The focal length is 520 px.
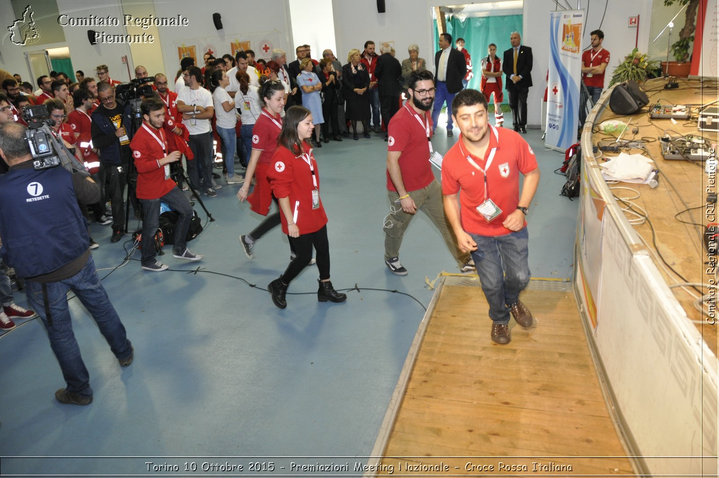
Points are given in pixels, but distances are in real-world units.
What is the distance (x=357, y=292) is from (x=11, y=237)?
253cm

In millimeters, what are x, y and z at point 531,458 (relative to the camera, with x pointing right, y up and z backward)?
(823, -1050, -2475)

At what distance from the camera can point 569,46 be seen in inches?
311

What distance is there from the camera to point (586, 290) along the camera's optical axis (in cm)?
345

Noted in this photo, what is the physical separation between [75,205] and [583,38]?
32.2ft

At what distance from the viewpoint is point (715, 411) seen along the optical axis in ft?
4.82

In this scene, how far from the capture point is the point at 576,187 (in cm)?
614

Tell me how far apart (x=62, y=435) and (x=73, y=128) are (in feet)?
14.3

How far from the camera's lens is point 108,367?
3.70 meters

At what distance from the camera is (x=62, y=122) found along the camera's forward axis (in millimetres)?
5965

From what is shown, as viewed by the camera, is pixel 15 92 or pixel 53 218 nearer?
pixel 53 218

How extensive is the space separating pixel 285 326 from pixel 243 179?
4.86 metres

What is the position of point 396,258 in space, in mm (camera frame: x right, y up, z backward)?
(336, -178, -4746)

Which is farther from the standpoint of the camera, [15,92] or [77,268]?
[15,92]

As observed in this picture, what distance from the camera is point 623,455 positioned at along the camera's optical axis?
2.41m

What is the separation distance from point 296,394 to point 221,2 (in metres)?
12.7

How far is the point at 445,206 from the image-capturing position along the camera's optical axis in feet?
10.4

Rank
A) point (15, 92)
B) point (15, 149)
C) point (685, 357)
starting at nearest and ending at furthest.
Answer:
point (685, 357)
point (15, 149)
point (15, 92)

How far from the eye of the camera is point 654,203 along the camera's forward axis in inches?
125

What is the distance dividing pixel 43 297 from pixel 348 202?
420cm

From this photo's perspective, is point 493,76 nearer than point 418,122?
No

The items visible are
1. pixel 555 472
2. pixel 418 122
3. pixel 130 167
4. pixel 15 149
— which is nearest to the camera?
pixel 555 472

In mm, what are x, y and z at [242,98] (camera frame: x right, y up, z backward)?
(-1741, 2085, -7684)
